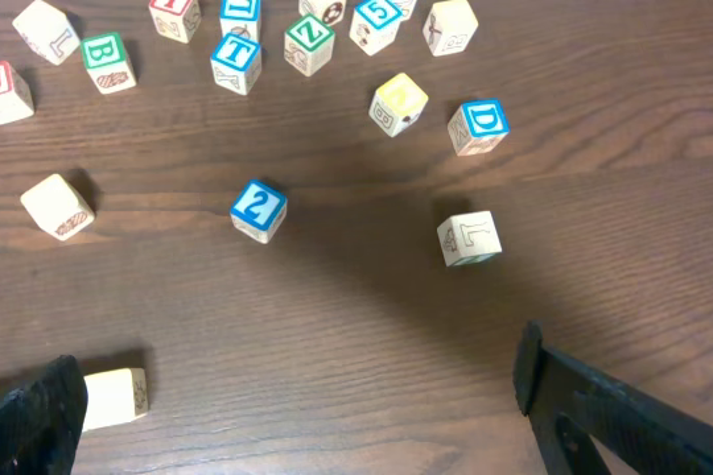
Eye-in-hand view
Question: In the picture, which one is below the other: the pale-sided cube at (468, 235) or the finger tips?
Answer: the finger tips

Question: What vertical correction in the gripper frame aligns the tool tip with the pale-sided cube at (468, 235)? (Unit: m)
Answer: 0.050 down

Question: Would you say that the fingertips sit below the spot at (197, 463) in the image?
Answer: no

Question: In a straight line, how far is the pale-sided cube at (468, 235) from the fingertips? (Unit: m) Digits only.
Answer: 0.233

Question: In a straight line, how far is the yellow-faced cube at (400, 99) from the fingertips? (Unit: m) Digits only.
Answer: 0.279

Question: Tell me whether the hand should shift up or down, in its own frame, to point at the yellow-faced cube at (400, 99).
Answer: up

